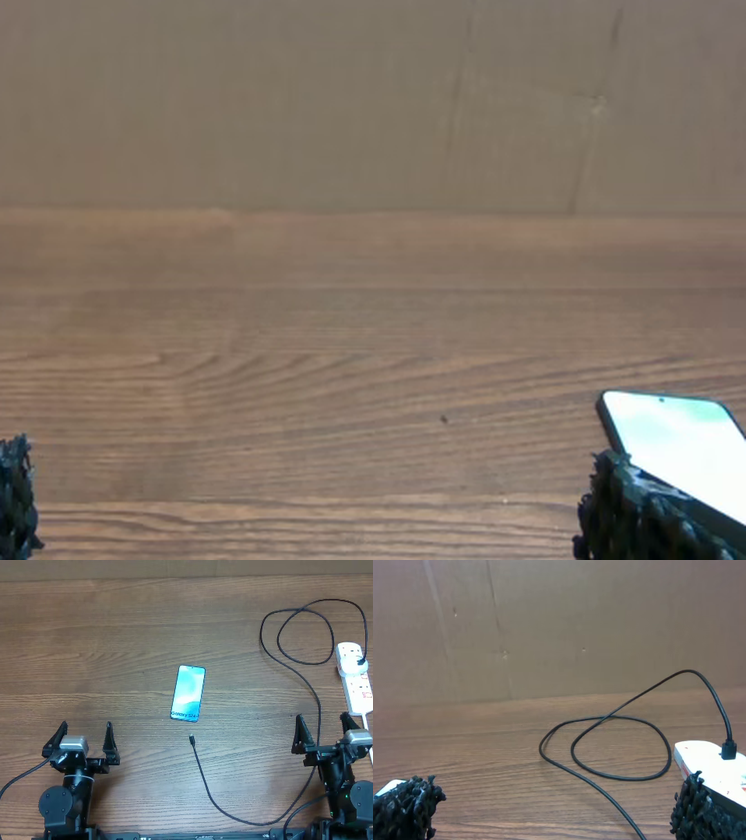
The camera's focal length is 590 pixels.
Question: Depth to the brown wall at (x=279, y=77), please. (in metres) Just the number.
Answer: 0.536

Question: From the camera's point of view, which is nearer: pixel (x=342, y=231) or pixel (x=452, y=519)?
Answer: pixel (x=452, y=519)

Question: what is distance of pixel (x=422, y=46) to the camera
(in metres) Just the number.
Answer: 0.542

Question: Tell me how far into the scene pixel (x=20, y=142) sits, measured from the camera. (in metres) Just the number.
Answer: 0.529

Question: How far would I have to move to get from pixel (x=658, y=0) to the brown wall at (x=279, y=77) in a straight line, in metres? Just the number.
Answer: 0.351

